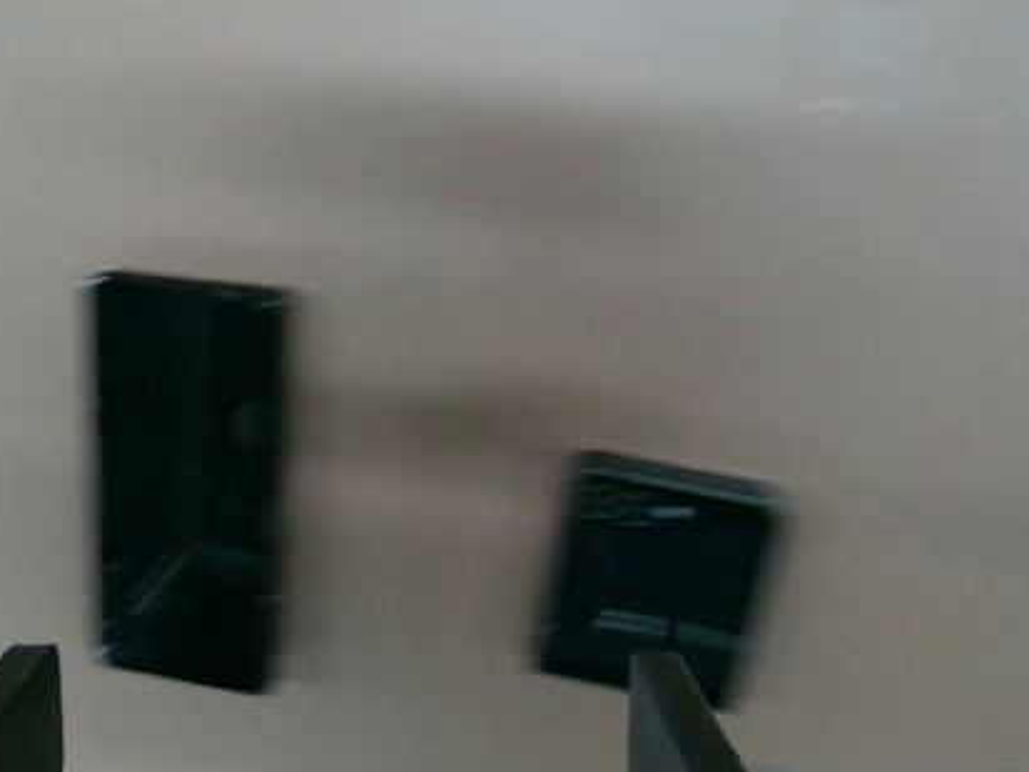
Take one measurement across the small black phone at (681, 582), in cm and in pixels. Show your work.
Physical size ≈ 7.0 cm
Edges: (552, 557), (762, 599)
Size in the image = √((762 - 552)² + (599 - 557)²) = 214 px
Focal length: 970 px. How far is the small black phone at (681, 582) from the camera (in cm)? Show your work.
Depth = focal length · physical size / size in the image = 970 · 7.0 / 214 = 31.7 cm
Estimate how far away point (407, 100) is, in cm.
30.2
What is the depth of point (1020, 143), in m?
0.277
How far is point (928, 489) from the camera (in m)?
0.312
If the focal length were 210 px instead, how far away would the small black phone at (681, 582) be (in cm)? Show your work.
Depth = focal length · physical size / size in the image = 210 · 7.0 / 214 = 6.9 cm
